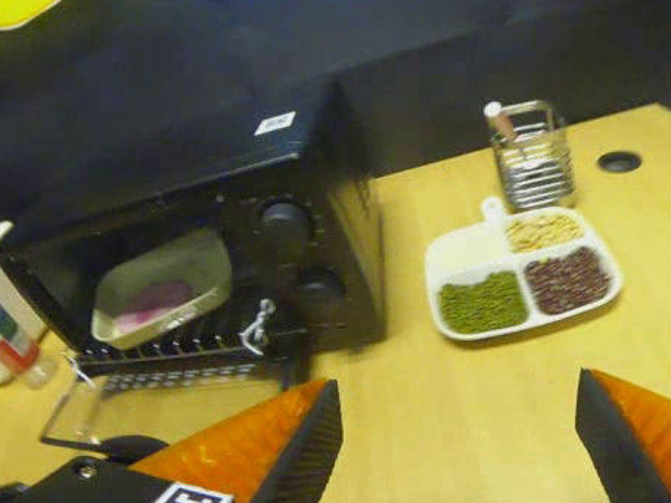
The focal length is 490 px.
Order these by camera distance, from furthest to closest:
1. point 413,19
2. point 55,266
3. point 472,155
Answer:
point 472,155
point 413,19
point 55,266

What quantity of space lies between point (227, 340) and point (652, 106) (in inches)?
23.10

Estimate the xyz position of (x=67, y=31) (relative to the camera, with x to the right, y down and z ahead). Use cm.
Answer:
(-39.8, -31.3, 51.2)

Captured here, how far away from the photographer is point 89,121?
22.88 inches

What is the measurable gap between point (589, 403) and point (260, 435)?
95 mm

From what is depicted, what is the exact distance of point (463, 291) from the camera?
0.376 m

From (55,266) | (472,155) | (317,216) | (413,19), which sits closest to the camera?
(317,216)

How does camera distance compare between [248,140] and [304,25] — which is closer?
[248,140]

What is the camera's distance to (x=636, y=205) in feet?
1.233

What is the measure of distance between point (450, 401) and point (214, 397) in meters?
0.189

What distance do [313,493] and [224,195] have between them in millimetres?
235

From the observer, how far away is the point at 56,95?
1.849 feet

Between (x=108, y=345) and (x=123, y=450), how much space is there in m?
0.121

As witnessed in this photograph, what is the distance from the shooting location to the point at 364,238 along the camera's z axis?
0.392m

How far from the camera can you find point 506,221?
1.390ft

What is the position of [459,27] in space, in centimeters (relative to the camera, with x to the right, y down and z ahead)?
(13.2, -29.0, 47.1)

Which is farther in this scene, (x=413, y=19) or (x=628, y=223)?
(x=413, y=19)

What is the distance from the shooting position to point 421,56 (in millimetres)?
497

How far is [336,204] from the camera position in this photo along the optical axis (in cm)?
33.6

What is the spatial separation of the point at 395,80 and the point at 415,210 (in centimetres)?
17.6

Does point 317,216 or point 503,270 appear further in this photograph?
point 503,270

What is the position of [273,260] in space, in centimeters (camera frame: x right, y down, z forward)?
(-4.4, 0.8, 33.6)

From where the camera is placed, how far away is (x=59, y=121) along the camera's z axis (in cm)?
58.6
